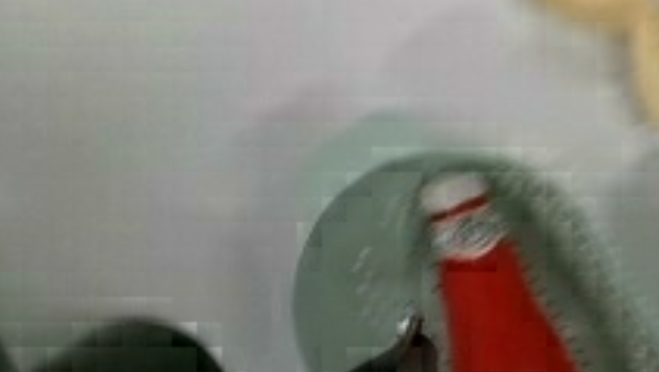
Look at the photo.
Q: Tell me how far into the scene the spot at pixel <341, 292> sits, measured from the camera. Tell me briefly.
A: The spot at pixel <341, 292> lies at roughly 51.7 cm from the camera.
Q: Say whether the spot at pixel <313, 173> is located less than 40 cm from the camera that shot this.
A: no
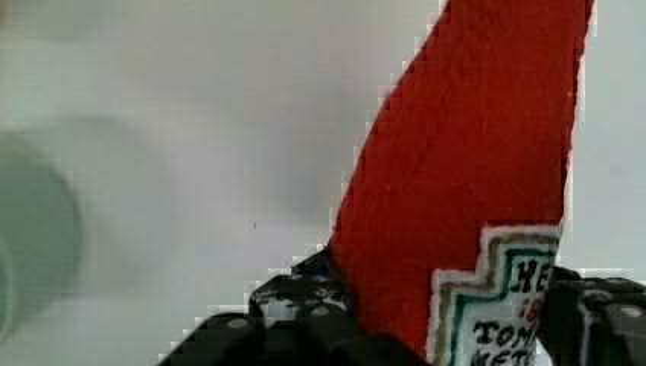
Q: Tell me how far into the scene the spot at pixel <12, 41> sits, measured from the camera. Tell me briefly.
A: The spot at pixel <12, 41> lies at roughly 27.5 cm from the camera.
Q: Say whether the spot at pixel <278, 84> is located less than 17 cm from the camera that shot this.
A: no
